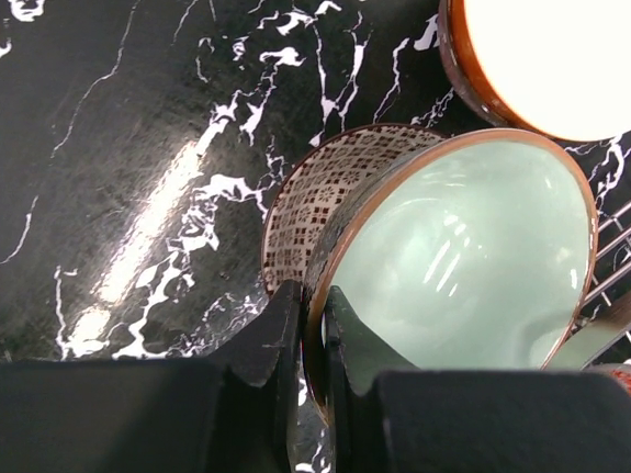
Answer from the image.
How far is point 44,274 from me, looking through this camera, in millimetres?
approximately 233 mm
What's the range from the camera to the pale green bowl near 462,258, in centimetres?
approximately 18.4 cm
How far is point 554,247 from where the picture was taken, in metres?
approximately 0.168 m
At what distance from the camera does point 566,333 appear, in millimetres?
approximately 167 mm
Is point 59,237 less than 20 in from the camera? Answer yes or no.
yes
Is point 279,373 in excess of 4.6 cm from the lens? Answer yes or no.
yes
